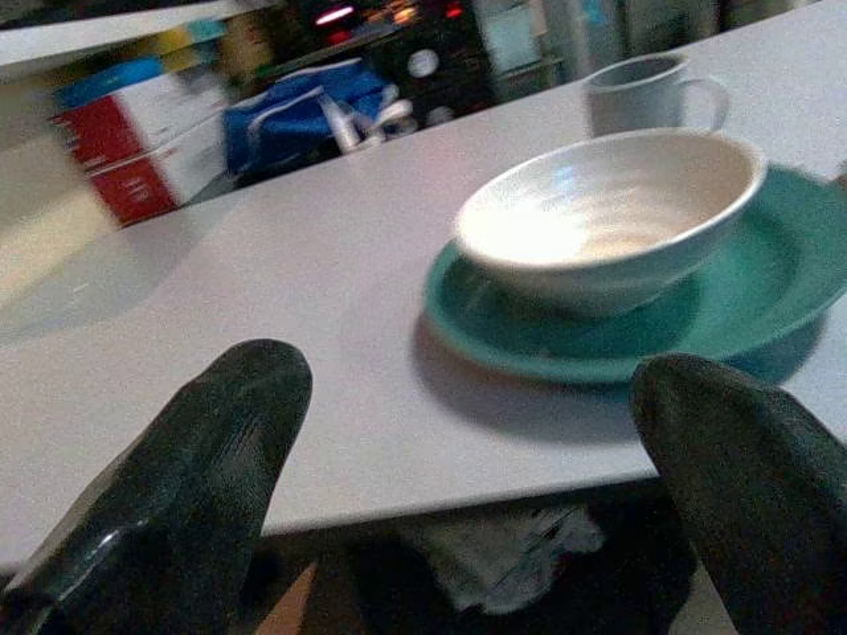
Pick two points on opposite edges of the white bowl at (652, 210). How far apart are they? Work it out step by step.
Physical size ≈ 13.5 cm
Opposite edges: (482, 267), (765, 173)
Size in pixels = √((765 − 482)² + (267 − 173)²) = 298 px
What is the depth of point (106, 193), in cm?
92.5
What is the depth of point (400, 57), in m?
1.03
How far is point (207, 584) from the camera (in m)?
0.07
